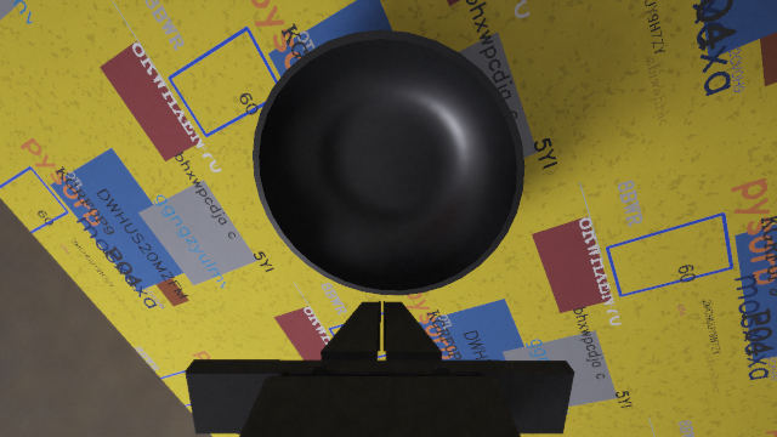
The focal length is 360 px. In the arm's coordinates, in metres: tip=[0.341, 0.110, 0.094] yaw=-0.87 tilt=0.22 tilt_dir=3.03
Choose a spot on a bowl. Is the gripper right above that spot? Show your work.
Bowl: at (389, 163)
Where the gripper would land: (395, 259)
Gap right in the image ≈ -0.006 m
Gap up in the image ≈ 0.049 m
Image right, in the arm's axes = (cos(yaw), sin(yaw)) = (cos(-0.87), sin(-0.87)) = (0.645, -0.764)
Image up, in the arm's axes = (-sin(yaw), cos(yaw)) = (0.764, 0.645)
Move = gap right × image right + gap up × image up = -0.006 × (0.645, -0.764) + 0.049 × (0.764, 0.645) = (0.034, 0.036) m
Target = tip + move = (0.341, 0.110) + (0.034, 0.036) = (0.375, 0.146) m
Distance to move = √(0.034² + 0.036²) = 0.050 m
Lined up (within 0.02 m)? 0.050 ≥ 0.02, so no
